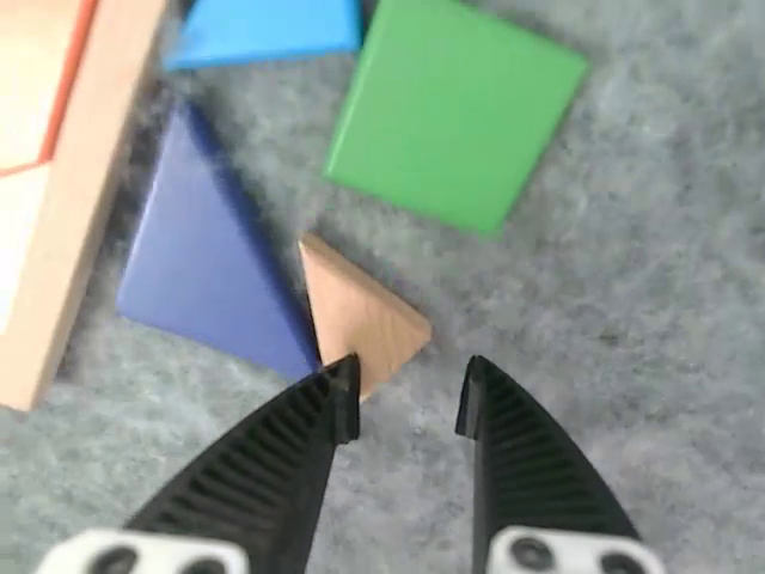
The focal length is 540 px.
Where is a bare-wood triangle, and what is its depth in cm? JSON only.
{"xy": [365, 327], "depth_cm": 11.3}
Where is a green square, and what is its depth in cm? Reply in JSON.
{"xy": [454, 108], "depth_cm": 9.1}
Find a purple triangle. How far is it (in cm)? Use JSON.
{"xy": [204, 269], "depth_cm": 10.9}
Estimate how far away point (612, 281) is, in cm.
11.4
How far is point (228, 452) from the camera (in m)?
0.092
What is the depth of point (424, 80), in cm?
8.9
